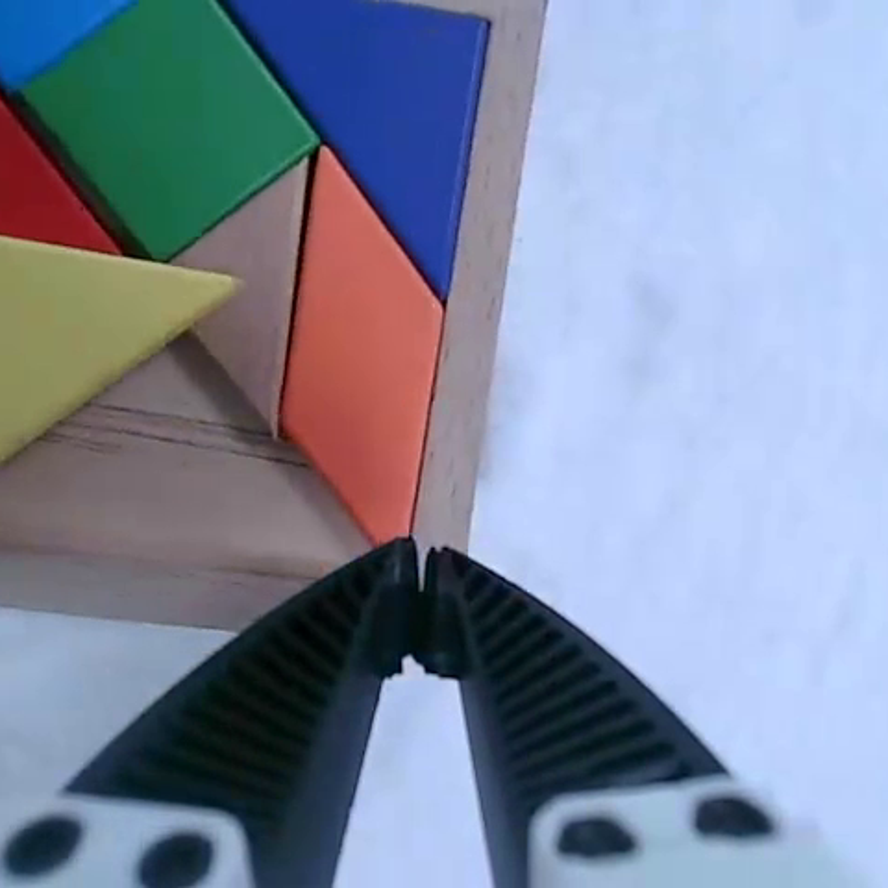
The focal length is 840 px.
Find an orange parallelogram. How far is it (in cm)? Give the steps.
Position in the image: (363, 369)
Edges: (291, 337), (438, 358)
Size in the image = sqrt((438 - 291)^2 + (358 - 337)^2) = 148 px
Actual size ≈ 2.8 cm
Depth = focal length * actual size / size in the image = 840 * 2.8 / 148 = 15.9 cm
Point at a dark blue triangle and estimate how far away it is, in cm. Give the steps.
Position in the image: (383, 111)
Edges: (333, 150), (487, 35)
Size in the image = sqrt((487 - 333)^2 + (150 - 35)^2) = 192 px
Actual size ≈ 3.5 cm
Depth = focal length * actual size / size in the image = 840 * 3.5 / 192 = 15.3 cm
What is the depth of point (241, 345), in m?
0.154
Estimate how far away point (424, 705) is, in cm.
16.6
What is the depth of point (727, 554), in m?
0.172
